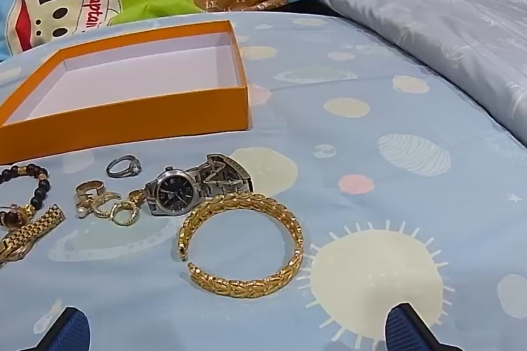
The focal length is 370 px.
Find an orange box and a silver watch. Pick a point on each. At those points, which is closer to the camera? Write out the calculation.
Orange box: at (165, 82), depth: about 32.2 cm
Silver watch: at (175, 192), depth: about 18.9 cm
Depths: 18.9 < 32.2
Answer: silver watch
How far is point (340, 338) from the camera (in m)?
0.13
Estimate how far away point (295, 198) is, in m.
0.19
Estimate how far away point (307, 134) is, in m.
0.24
